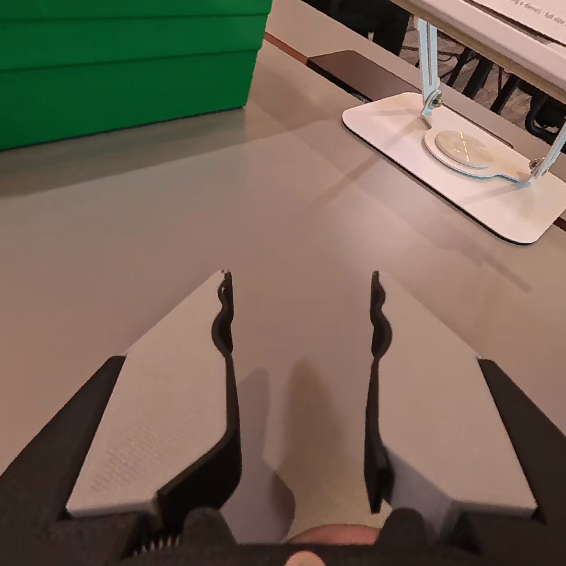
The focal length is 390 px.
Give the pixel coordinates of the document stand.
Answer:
(465, 159)

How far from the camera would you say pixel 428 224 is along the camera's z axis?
31.9 centimetres

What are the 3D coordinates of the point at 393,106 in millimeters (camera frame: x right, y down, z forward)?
(125, -196, 447)

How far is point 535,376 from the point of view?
9.24 inches

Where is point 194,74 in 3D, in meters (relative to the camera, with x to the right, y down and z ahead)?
(-0.068, -0.161, 0.320)

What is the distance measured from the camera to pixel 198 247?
250 millimetres

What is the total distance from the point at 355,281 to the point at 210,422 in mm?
197

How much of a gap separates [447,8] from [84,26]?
0.750 feet

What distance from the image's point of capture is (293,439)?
180mm

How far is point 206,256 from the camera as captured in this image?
0.810ft

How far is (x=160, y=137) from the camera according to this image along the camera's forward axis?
1.051ft

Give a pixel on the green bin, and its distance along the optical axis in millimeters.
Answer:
(42, 50), 242 millimeters

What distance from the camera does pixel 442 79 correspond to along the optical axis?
2799mm

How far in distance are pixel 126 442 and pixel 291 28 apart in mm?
612

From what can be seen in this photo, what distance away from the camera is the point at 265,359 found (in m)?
0.206
